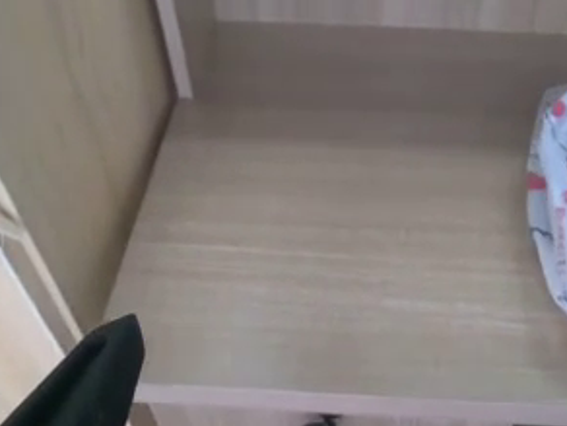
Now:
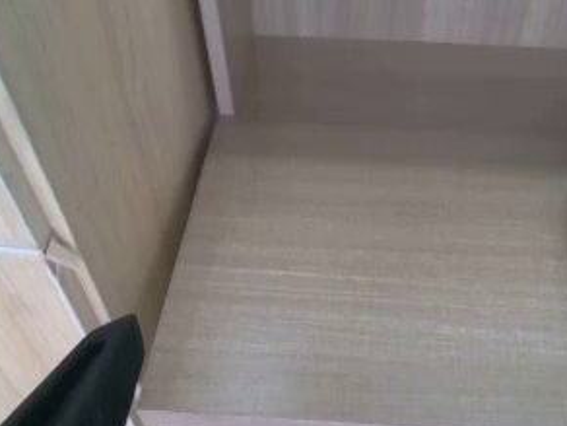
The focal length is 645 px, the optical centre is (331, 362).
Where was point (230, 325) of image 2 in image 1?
[180, 299]
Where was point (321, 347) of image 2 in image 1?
[268, 319]
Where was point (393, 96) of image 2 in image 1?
[350, 79]
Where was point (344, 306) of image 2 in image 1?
[293, 280]
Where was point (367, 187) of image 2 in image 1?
[321, 167]
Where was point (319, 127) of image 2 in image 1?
[276, 109]
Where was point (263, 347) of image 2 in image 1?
[211, 320]
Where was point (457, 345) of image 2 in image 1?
[401, 317]
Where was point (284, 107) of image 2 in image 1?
[242, 91]
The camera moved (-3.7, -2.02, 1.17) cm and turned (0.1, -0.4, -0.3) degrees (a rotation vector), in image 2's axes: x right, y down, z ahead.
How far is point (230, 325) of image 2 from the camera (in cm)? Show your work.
Same point in image 1: (180, 299)
Lens distortion: small
With the camera's turn undone = (180, 299) rotated by (-0.1, 0.4, 0.3) degrees = (185, 299)
Parallax in x = 185 - 230 = -45 px
Pixels from centre = 185 - 331 = -146 px
Depth = (focal length * move right - pixels from centre * move ahead) / parallax = (645 * (-3.7) - (-146) * 1.17) / (-45) = (-2386.5 - (-170.82)) / (-45) = -2215.68 / (-45) = 49.2 cm
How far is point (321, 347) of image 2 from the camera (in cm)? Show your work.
Same point in image 1: (268, 319)
Lens distortion: small
With the camera's turn undone = (268, 319) rotated by (-0.1, 0.4, 0.3) degrees = (273, 320)
Parallax in x = 273 - 321 = -48 px
Pixels from centre = 273 - 331 = -58 px
Depth = (focal length * move right - pixels from centre * move ahead) / parallax = (645 * (-3.7) - (-58) * 1.17) / (-48) = (-2386.5 - (-67.86)) / (-48) = -2318.64 / (-48) = 48.3 cm
